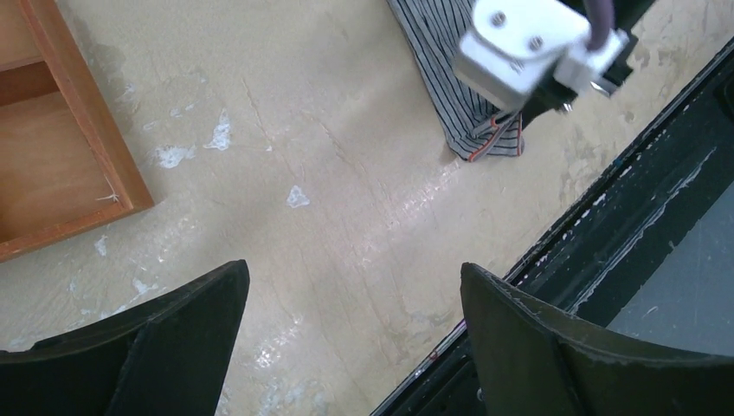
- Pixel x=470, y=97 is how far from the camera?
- It's about 327 mm away.
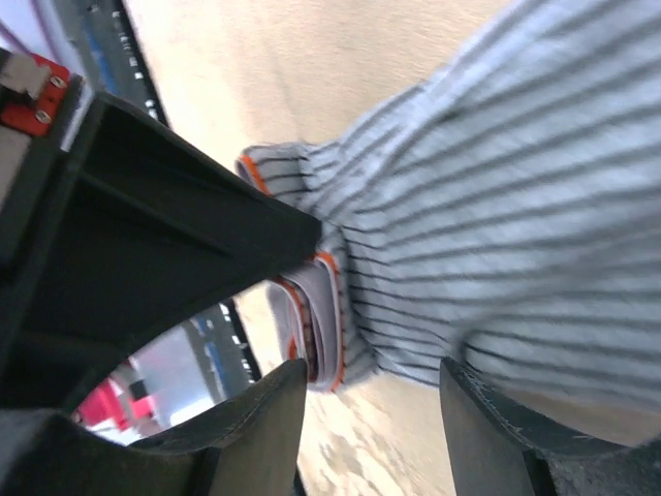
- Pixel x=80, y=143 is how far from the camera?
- It's about 112 mm away.
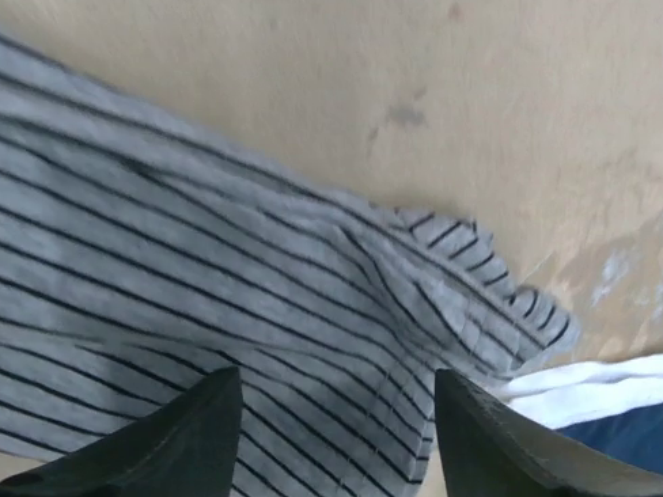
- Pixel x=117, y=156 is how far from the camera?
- It's about 124 mm away.
